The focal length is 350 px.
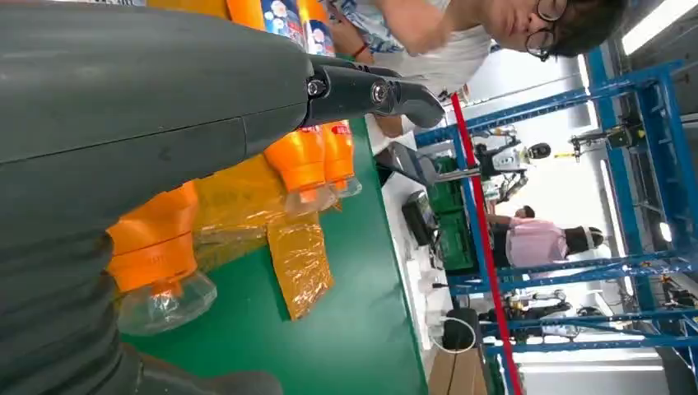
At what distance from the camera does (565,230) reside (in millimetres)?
2321

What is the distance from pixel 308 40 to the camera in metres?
0.493

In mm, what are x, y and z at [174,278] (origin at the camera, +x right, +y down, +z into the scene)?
(-121, 53, 236)

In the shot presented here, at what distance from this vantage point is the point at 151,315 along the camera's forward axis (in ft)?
0.738

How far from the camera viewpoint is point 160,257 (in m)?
0.227

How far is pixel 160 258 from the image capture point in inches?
8.91

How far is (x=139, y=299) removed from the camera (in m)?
0.224

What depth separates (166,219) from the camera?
0.752 ft

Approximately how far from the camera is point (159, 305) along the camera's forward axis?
0.749 feet

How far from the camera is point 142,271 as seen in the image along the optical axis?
0.219 meters

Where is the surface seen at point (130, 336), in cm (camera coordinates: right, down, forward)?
(-17.0, 10.4, 26.4)

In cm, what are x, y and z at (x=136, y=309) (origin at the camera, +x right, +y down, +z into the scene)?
(-14.0, 7.0, 22.3)
